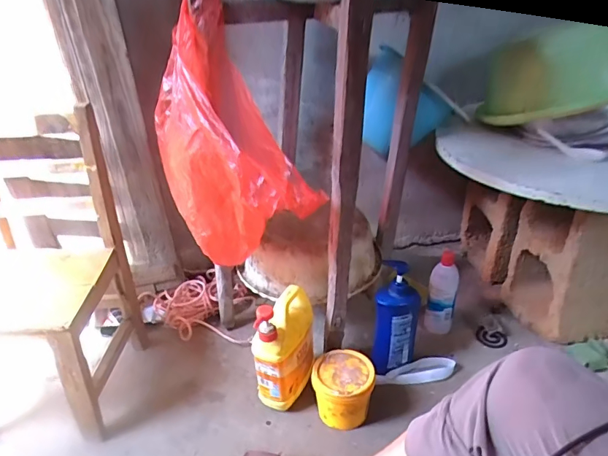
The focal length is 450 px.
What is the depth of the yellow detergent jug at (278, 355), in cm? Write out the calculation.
Edge pixels: (287, 286), (287, 410)
Real size ≈ 23.4 cm
Apparent size = 410 - 286 = 124 px
Depth = focal length * real size / apparent size = 450 * 23.4 / 124 = 84.9 cm
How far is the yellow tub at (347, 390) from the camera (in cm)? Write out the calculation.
Edge pixels: (342, 349), (342, 430)
Real size ≈ 15.2 cm
Apparent size = 430 - 349 = 81 px
Depth = focal length * real size / apparent size = 450 * 15.2 / 81 = 84.4 cm
